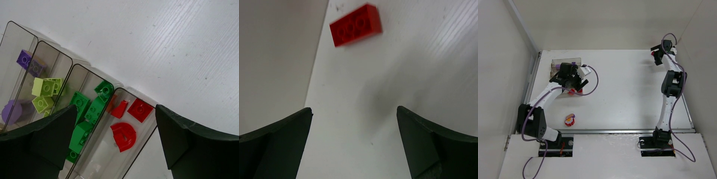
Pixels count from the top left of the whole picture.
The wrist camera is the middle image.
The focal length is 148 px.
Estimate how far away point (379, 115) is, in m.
0.222
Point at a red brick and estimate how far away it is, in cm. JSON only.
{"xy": [355, 25], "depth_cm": 17.6}
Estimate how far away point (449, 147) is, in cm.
6.2
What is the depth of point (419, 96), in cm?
17.8
